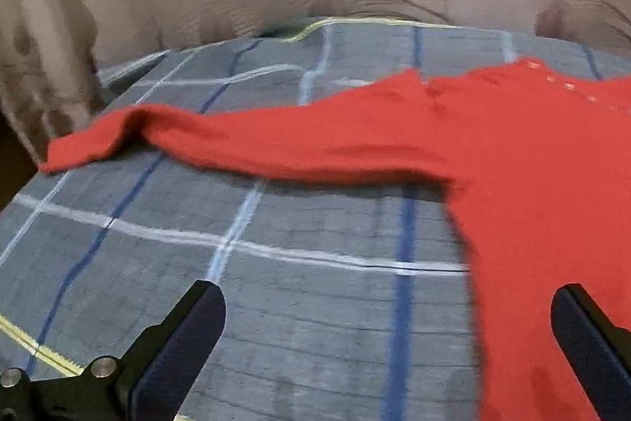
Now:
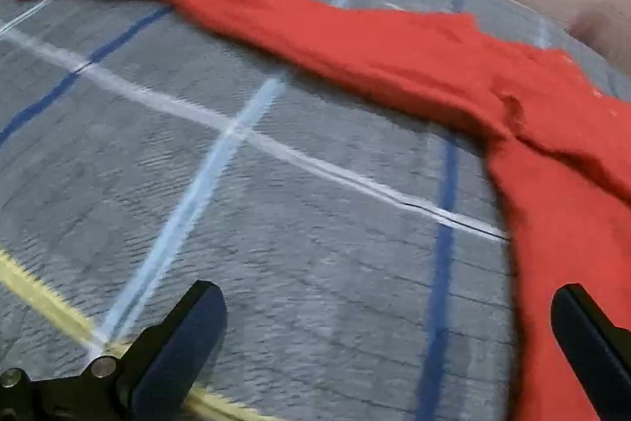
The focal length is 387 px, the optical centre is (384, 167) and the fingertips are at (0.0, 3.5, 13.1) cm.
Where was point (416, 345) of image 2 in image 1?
[379, 381]
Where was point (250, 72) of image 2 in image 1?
[233, 192]
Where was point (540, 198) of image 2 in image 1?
[497, 223]
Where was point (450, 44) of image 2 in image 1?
[396, 105]
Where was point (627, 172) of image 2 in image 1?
[607, 157]
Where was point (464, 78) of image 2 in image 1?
[411, 133]
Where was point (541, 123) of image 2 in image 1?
[498, 146]
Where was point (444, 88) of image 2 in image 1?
[392, 150]
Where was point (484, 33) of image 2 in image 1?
[430, 79]
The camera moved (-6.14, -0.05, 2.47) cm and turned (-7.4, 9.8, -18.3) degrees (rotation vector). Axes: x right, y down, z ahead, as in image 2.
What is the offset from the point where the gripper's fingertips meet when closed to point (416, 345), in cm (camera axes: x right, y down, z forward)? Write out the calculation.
Same point in image 1: (379, 381)
Lens distortion: large, but it has little effect on this depth
Corrected for the turn = (379, 381) rotated by (7.4, -9.8, 18.3) degrees = (257, 304)
Disparity in x = 257 − 416 = -159 px
Pixels from centre = 257 − 384 = -127 px
Depth = (focal length × move right − pixels from centre × move ahead) / disparity = (387 × (-6.14) − (-127) × 2.47) / (-159) = (-2376.18 − (-313.69)) / (-159) = -2062.49 / (-159) = 13.0 cm
Right of the camera ≈ 1.1 cm
Down from the camera ≈ 6.5 cm
Offset = (right, down, depth) − fingertips = (1.1, 6.5, 13.0) − (0.0, 3.5, 13.1) = (1.1, 3.0, -0.1) cm
Is that point where the fingertips would close? no
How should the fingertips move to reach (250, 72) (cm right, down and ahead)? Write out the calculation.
Same point in image 1: (233, 192)
Lens distortion: small
Corrected for the turn = (233, 192) rotated by (7.4, -9.8, 18.3) degrees = (158, 78)
Disparity in x = 158 − 250 = -92 px
Pixels from centre = 158 − 384 = -226 px
Depth = (focal length × move right − pixels from centre × move ahead) / disparity = (387 × (-6.14) − (-226) × 2.47) / (-92) = (-2376.18 − (-558.22)) / (-92) = -1817.96 / (-92) = 19.8 cm
Right of the camera ≈ -7.3 cm
Down from the camera ≈ -5.2 cm
Offset = (right, down, depth) − fingertips = (-7.3, -5.2, 19.8) − (0.0, 3.5, 13.1) = (-7.3, -8.7, 6.7) cm
Is that point where the fingertips would close? no
